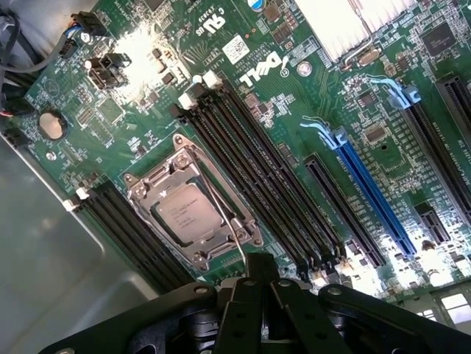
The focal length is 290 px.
Q1. Give three numbers, x, y, z, in cm: the position of the small white sticker relative to the camera, with axes x right, y up, z backward.
A1. 0.1, 7.6, -16.9

